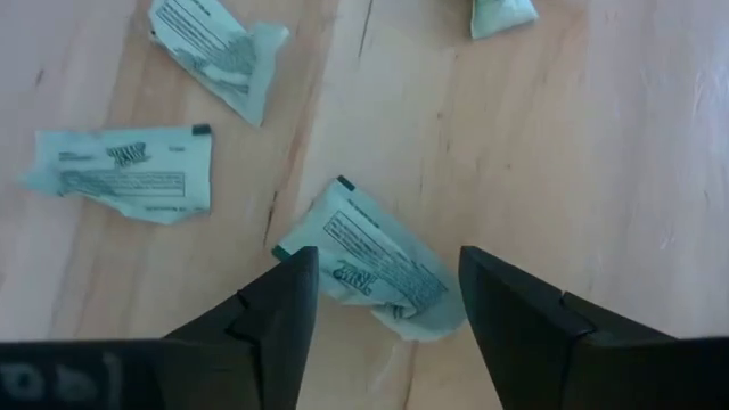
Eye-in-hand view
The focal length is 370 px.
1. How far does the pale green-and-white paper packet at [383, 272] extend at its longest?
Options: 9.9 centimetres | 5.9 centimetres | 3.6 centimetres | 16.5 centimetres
5.9 centimetres
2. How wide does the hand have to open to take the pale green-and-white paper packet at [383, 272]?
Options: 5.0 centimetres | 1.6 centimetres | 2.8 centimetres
2.8 centimetres
